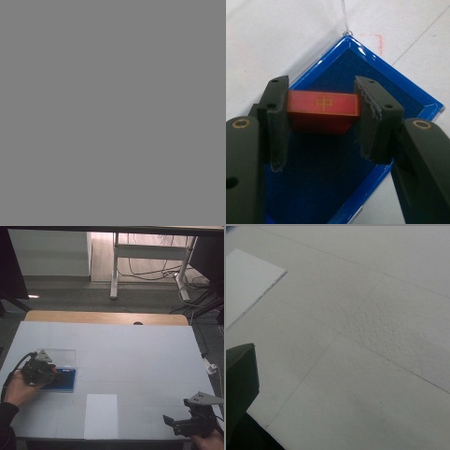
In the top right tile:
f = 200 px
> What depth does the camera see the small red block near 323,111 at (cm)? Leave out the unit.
10.0
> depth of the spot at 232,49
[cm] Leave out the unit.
15.7
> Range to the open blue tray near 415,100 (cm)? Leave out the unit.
14.3
